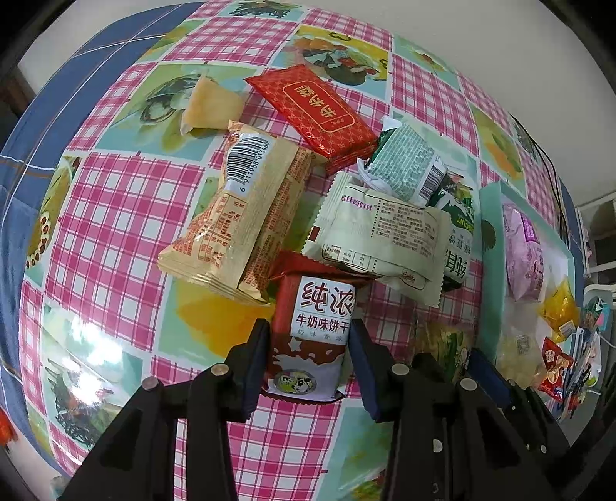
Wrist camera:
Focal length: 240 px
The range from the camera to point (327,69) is 172 millimetres.
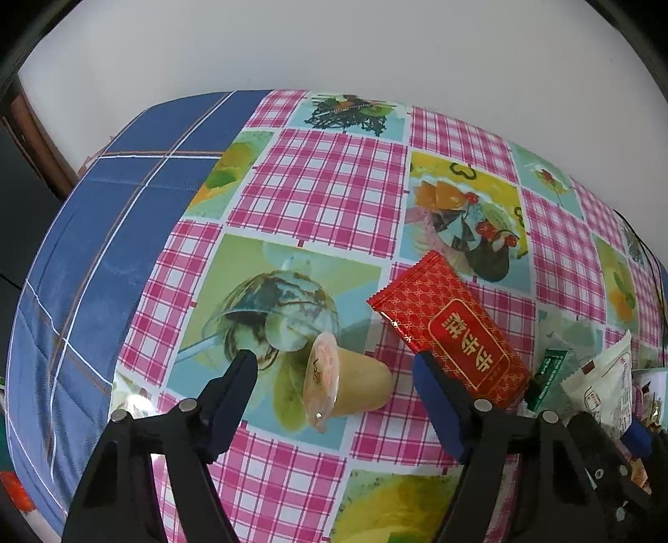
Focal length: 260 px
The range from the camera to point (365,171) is 194 millimetres.
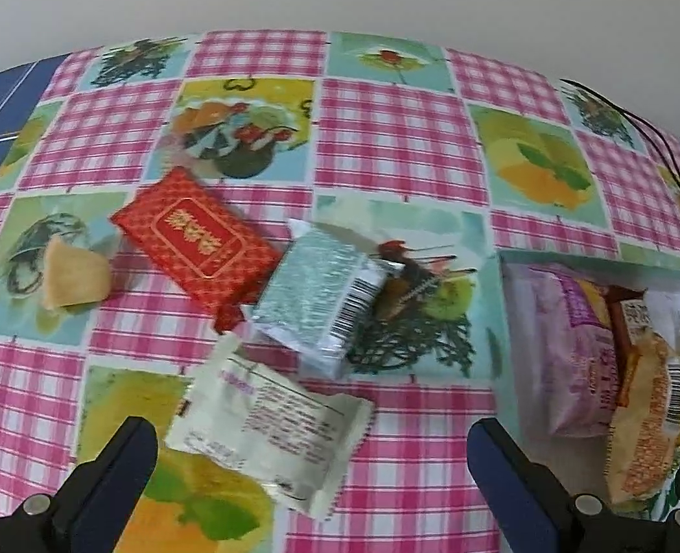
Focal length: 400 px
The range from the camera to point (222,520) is 162 millimetres.
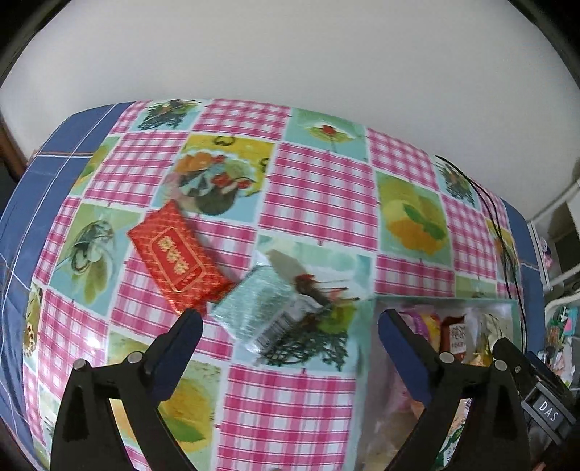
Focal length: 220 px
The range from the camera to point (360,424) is 148 millimetres.
